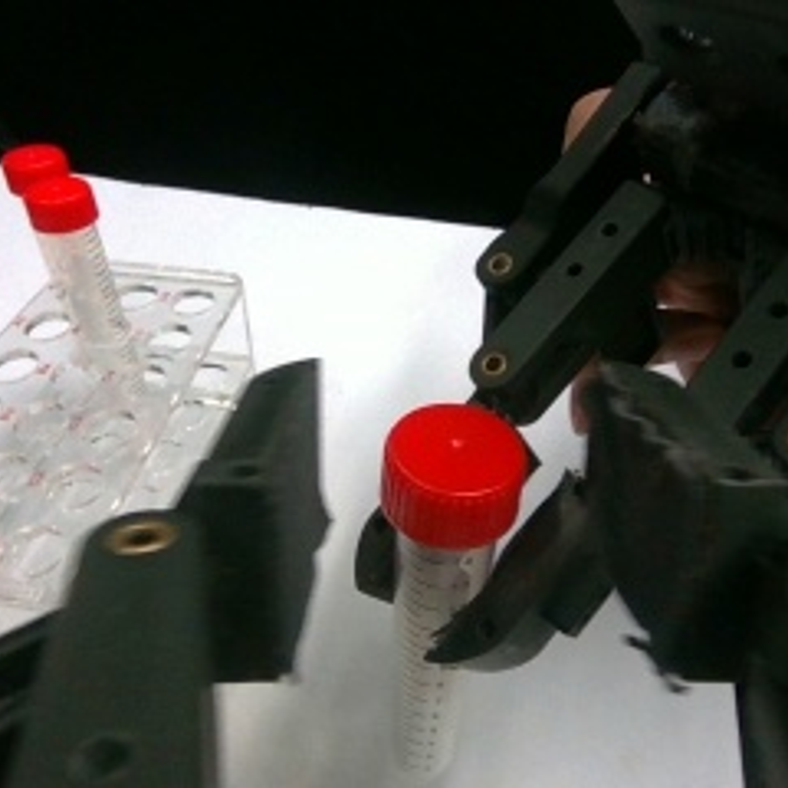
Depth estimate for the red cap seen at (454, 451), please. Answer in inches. 4.1 in
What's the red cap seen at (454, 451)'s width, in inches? 0.8 in
